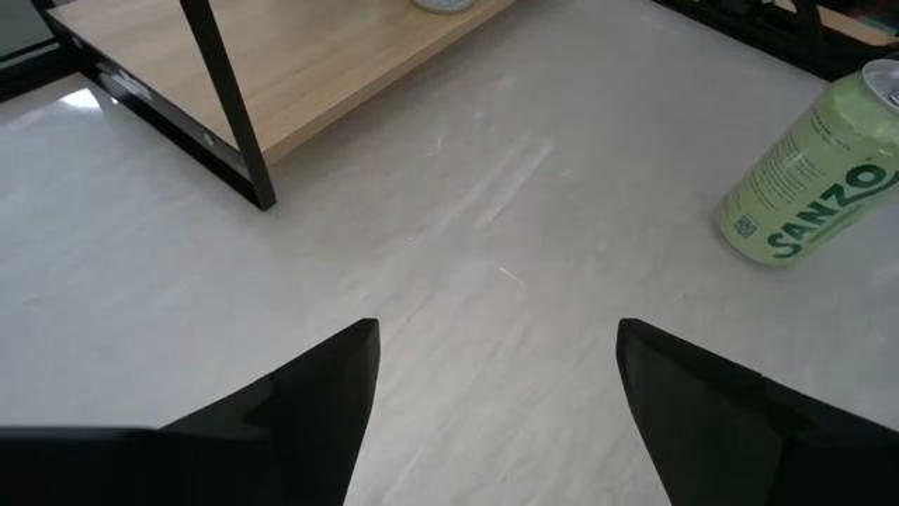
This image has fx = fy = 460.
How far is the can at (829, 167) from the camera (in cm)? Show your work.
Real span: about 6.0 cm
Edge pixels: (789, 128), (870, 207)
Span in the image = sqrt((870 - 789)^2 + (207 - 128)^2) = 113 px
Depth = focal length * real span / span in the image = 460 * 6.0 / 113 = 24.4 cm
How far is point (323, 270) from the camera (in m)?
0.269
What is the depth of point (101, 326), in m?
0.234
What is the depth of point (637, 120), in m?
0.385
